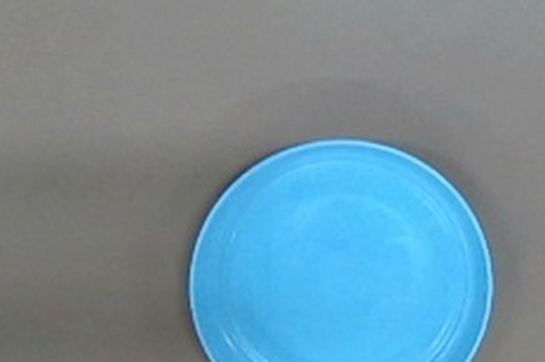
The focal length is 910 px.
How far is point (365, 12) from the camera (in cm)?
57.8
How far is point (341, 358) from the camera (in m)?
0.63
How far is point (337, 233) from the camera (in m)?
0.61
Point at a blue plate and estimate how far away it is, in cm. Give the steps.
Pixel: (341, 262)
Edges: (191, 286), (492, 286)
Apparent size = 492 - 191 = 301 px
Physical size ≈ 19.9 cm
Depth = focal length × physical size / apparent size = 910 × 19.9 / 301 = 60.2 cm
